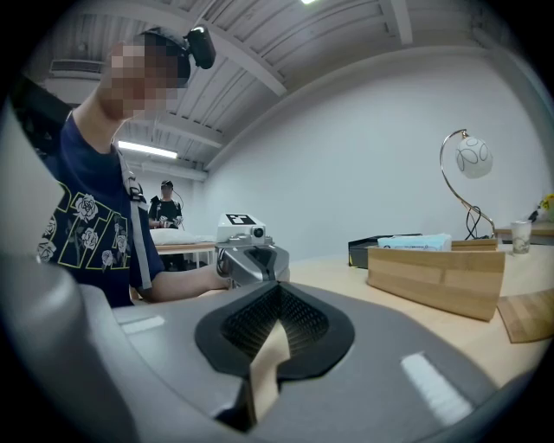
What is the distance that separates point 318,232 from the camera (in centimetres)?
136.2

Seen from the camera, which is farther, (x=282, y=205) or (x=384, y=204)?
(x=282, y=205)

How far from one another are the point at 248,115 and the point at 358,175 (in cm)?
241.5

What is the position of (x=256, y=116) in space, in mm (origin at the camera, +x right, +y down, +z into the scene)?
(-401, -1854, 2025)

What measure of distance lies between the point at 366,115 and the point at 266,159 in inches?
57.64

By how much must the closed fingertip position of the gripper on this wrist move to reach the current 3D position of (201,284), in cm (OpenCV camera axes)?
(-17.9, 10.9, 16.0)

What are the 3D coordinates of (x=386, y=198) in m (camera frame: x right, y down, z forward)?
(0.945, -0.162, 0.942)

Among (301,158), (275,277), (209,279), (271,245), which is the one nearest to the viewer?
(275,277)

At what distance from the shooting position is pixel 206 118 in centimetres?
224.1

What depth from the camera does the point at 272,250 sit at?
19.9 cm

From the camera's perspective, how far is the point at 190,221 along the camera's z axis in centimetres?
377.7

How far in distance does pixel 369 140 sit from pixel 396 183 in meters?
0.498

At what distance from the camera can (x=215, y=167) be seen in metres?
3.242

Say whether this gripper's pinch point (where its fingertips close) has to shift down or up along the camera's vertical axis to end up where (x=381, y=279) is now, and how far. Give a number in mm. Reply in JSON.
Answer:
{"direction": "down", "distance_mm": 67}

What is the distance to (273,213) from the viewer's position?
5.889 ft

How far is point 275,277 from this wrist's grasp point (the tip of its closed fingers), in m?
0.016

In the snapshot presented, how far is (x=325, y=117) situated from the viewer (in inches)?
50.94

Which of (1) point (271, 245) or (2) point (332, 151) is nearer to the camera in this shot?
(1) point (271, 245)

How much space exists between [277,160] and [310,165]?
0.557 metres

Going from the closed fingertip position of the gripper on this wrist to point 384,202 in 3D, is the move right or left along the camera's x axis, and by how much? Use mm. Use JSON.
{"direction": "right", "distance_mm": 939}

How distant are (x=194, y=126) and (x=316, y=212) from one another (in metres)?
3.179

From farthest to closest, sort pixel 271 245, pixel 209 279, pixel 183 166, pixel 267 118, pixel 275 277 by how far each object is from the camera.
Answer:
1. pixel 183 166
2. pixel 267 118
3. pixel 209 279
4. pixel 271 245
5. pixel 275 277

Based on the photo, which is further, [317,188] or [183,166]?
[183,166]

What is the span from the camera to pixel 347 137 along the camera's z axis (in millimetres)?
1147

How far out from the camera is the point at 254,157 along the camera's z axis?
2122 millimetres

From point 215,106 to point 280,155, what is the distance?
186.7 cm

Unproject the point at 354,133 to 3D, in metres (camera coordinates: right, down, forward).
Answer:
(0.784, -0.862, 1.095)
